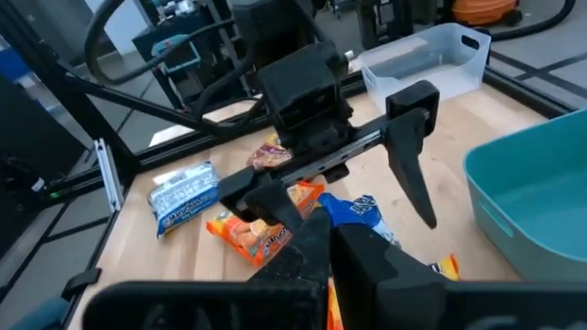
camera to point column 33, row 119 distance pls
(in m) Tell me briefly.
Point column 33, row 119 sits about 2.58 m away.
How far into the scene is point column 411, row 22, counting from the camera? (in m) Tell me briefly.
I'd say 2.57 m.
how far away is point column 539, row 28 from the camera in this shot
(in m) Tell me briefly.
It's roughly 2.16 m from the lens.
